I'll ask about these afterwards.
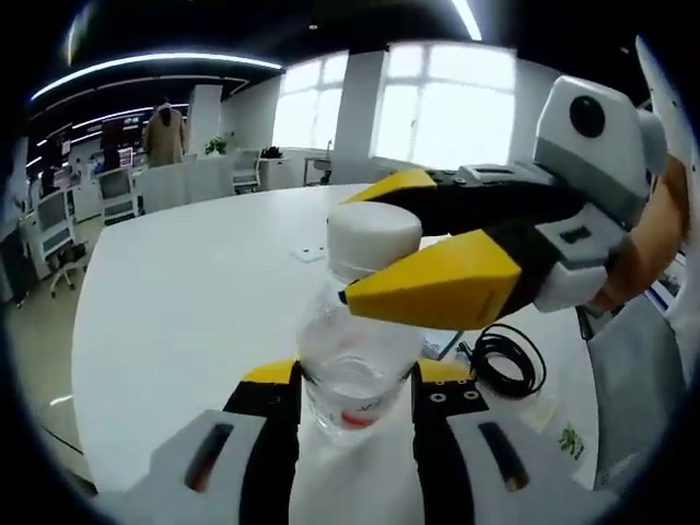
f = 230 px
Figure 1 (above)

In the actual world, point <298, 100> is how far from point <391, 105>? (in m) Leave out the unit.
1.93

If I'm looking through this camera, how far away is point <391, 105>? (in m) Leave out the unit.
2.50

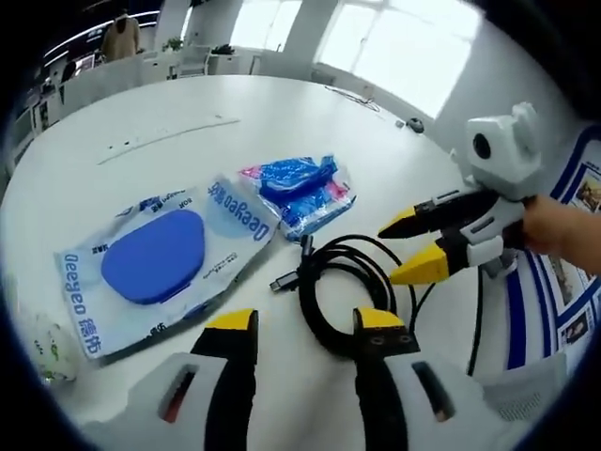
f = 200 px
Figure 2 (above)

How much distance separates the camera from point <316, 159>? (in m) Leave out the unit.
0.33

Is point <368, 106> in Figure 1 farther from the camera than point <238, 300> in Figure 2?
yep

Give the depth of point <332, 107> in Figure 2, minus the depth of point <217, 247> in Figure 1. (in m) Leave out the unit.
0.27

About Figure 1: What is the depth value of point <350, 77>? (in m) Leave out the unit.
2.58

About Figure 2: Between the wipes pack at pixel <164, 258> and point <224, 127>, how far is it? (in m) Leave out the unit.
0.28

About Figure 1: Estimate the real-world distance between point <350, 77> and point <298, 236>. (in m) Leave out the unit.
3.33

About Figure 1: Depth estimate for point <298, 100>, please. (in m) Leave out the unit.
3.33

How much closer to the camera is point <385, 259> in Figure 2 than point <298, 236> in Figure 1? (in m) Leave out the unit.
0.29

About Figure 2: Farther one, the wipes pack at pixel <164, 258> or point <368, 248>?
point <368, 248>

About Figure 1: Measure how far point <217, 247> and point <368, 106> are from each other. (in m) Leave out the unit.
3.03

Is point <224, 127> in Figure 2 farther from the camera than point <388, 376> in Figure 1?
yep

